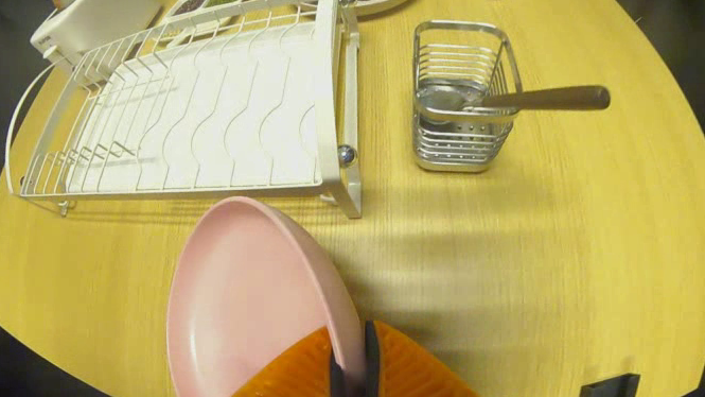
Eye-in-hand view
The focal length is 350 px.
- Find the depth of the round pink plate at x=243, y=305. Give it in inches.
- Approx. 7.9 inches
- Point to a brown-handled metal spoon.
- x=518, y=100
